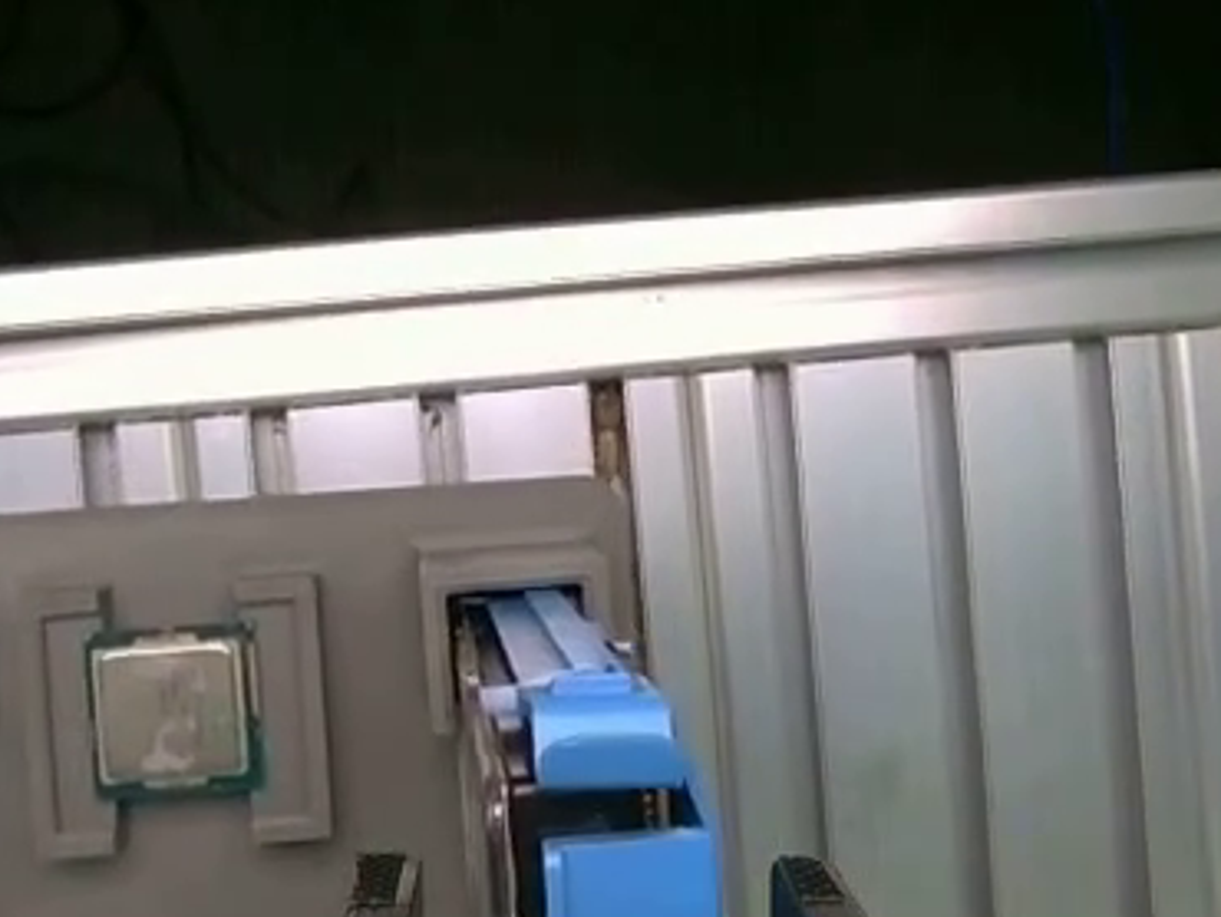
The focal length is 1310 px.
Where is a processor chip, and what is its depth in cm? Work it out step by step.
Pixel: (169, 691)
Edge pixels: (168, 630), (179, 791)
Size in the image = sqrt((179 - 168)**2 + (791 - 630)**2) = 161 px
Physical size ~ 3.6 cm
Depth = focal length * physical size / size in the image = 1310 * 3.6 / 161 = 29.3 cm
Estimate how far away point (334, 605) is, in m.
0.30
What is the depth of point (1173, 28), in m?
1.17
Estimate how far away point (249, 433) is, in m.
0.30
